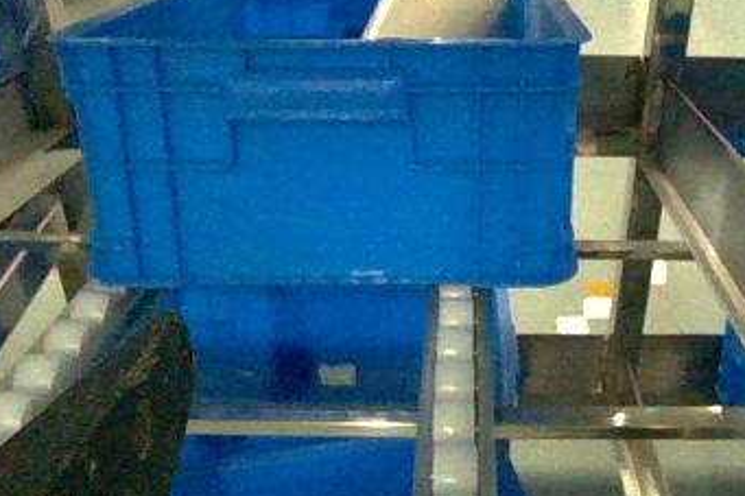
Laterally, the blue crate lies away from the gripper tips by 10.9 cm to the left.
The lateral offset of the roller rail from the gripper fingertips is 2.1 cm to the left.
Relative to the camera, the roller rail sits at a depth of 43.2 cm.
